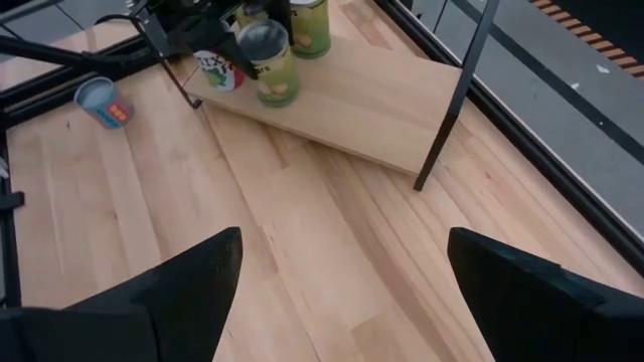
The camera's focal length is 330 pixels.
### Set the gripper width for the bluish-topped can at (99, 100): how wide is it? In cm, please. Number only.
5.8

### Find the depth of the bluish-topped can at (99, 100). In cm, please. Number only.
52.7

